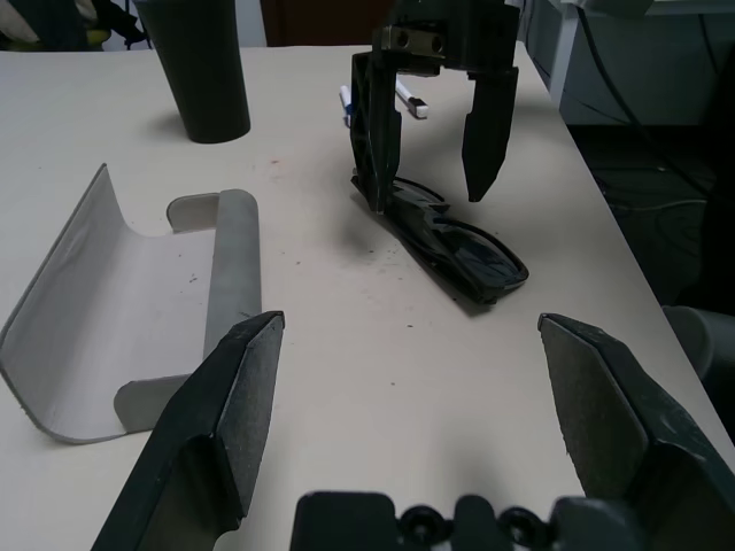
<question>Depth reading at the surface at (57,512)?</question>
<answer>Roughly 157 mm.</answer>
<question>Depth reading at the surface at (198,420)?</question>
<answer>Roughly 75 mm.</answer>
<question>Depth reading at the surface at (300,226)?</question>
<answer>Roughly 291 mm.</answer>
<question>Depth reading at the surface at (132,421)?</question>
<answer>Roughly 173 mm.</answer>
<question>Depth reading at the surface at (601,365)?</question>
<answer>Roughly 87 mm.</answer>
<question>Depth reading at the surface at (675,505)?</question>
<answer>Roughly 69 mm.</answer>
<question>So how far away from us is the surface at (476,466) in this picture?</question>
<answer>161 mm.</answer>
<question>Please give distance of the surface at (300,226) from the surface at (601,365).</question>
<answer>approx 228 mm</answer>
